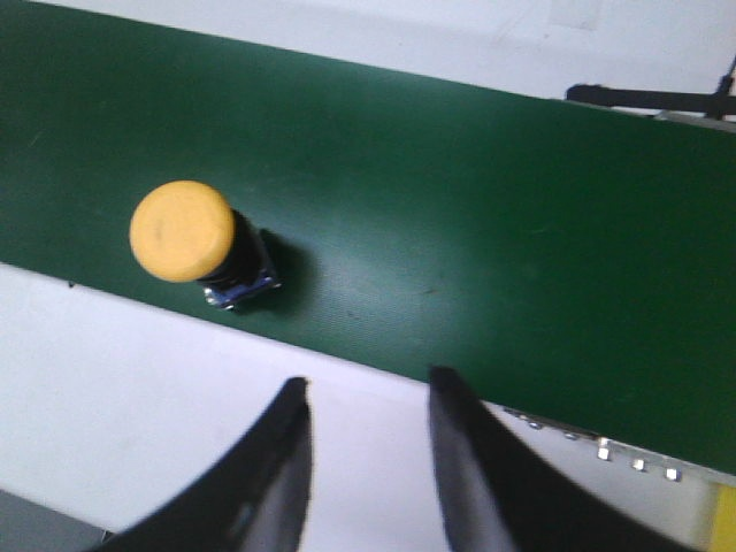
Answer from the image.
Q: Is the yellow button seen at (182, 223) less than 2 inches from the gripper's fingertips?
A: No
